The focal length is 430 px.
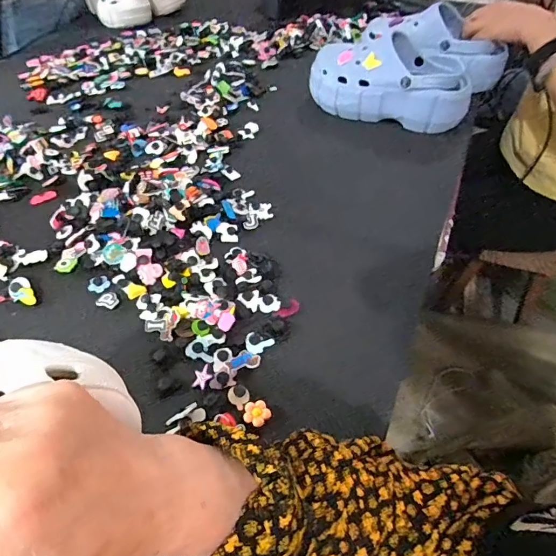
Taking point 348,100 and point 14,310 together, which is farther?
point 348,100

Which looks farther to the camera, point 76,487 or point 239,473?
point 239,473

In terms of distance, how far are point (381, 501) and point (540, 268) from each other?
909 millimetres

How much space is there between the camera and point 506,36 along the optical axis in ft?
2.463

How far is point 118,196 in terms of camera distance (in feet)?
1.851

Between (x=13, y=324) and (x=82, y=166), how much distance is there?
283mm

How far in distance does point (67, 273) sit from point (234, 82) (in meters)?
0.526

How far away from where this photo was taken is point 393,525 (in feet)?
0.854

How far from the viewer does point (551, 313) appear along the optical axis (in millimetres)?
1469

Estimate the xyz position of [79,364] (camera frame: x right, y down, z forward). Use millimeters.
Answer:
(-115, 50, 240)

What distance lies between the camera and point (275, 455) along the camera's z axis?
0.711 feet

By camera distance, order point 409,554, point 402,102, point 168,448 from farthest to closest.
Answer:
point 402,102 > point 409,554 > point 168,448

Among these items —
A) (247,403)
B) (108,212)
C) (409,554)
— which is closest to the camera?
(409,554)

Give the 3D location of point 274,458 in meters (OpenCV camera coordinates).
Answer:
(-0.002, 0.091, 0.214)

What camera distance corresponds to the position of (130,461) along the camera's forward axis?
185 mm

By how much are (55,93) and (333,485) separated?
85.4cm

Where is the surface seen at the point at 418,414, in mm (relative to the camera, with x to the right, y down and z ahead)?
(295, 289, 919)

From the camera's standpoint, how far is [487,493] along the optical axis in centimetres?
27.3

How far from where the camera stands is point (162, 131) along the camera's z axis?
2.259 feet

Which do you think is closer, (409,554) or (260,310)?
(409,554)

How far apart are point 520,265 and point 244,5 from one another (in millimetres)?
1341

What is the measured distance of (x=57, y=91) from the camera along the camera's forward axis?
80.3 cm

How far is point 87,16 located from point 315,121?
79.4 cm
